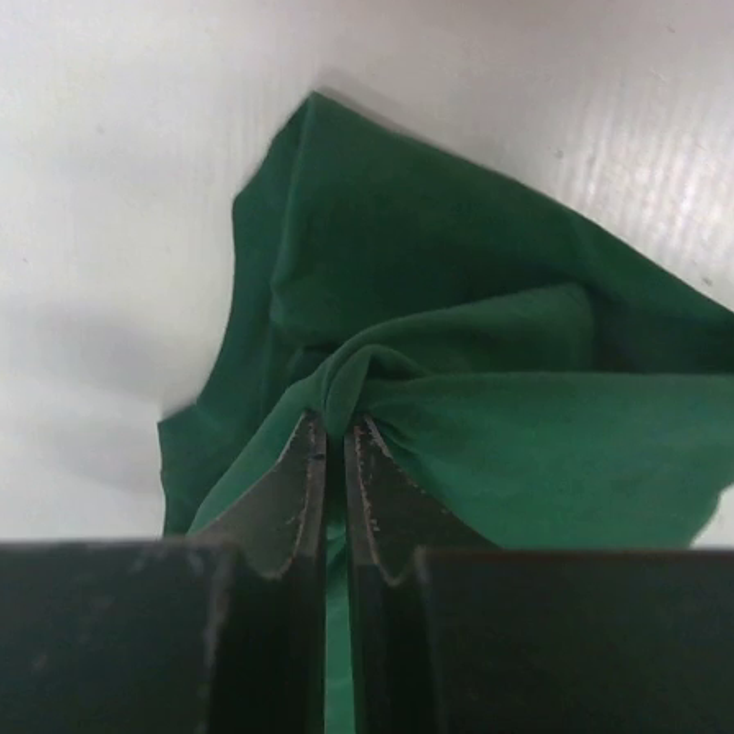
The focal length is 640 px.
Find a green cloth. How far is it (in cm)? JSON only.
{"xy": [572, 397], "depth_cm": 22.0}
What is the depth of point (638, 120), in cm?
23.5
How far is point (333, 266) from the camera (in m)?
0.272
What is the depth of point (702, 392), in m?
0.232
